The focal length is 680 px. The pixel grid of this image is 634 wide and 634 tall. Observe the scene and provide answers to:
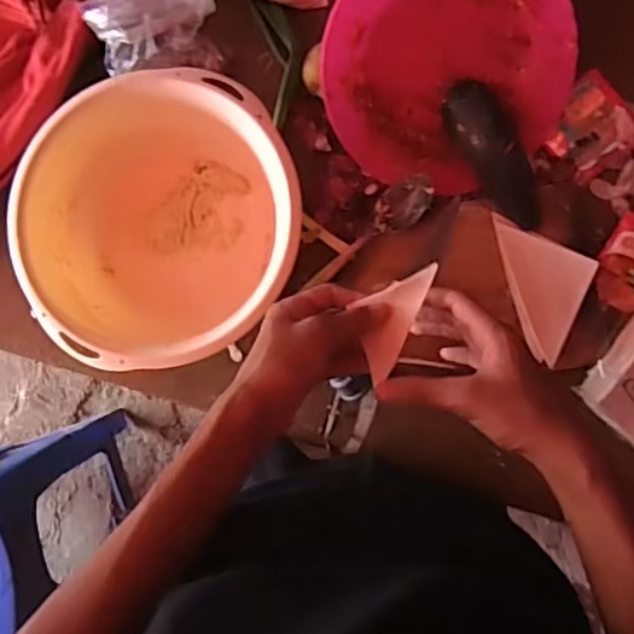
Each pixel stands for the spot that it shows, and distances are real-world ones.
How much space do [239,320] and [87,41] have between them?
304 mm

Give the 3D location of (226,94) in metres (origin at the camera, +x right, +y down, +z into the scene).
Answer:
(-0.078, -0.187, 0.567)

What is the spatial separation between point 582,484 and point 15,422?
1.297 metres

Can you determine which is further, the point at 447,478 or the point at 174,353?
the point at 447,478

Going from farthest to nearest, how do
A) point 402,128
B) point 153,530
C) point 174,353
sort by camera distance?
point 402,128, point 174,353, point 153,530

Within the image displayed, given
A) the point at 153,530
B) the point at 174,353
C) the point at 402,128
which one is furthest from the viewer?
the point at 402,128

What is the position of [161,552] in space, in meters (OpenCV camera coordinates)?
(-0.091, 0.136, 0.387)

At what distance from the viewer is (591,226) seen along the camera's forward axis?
63.7cm

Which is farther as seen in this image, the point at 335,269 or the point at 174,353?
the point at 335,269

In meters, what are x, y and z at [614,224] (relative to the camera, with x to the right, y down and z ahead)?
(0.266, -0.084, 0.639)

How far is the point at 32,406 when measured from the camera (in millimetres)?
1416

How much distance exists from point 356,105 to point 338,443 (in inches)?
12.26

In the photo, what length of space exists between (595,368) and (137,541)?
0.429 m

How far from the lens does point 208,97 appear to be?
57.2cm

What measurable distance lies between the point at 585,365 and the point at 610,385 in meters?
0.033

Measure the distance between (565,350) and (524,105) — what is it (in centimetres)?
22.7

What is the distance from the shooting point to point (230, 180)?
2.152 ft

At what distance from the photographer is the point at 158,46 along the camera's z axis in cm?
58.9

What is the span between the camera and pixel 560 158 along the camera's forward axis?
2.128 ft

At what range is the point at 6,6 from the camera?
0.658m

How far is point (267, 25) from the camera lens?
25.74 inches

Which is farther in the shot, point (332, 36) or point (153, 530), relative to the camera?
point (332, 36)

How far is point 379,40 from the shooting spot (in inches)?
23.92
